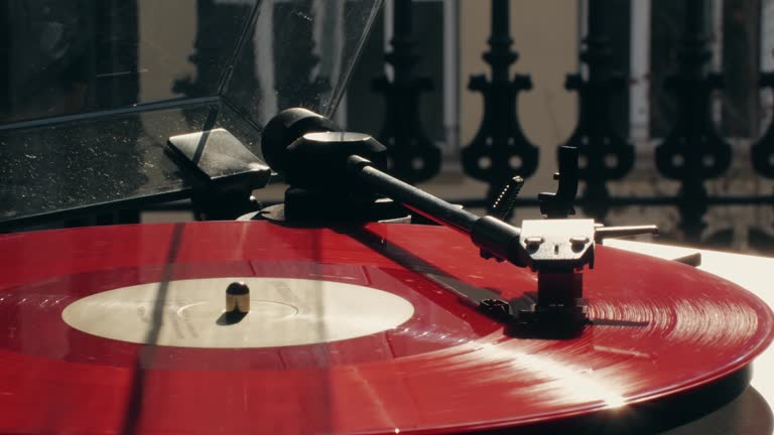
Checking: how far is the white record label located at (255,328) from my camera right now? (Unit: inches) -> 22.0 in
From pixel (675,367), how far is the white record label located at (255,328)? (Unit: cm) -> 12.2 cm
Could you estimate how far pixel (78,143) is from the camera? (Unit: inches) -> 29.2 in
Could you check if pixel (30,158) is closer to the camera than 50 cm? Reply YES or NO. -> NO
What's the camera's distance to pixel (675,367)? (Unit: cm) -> 50.2 cm
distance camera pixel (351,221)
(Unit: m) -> 0.750 m
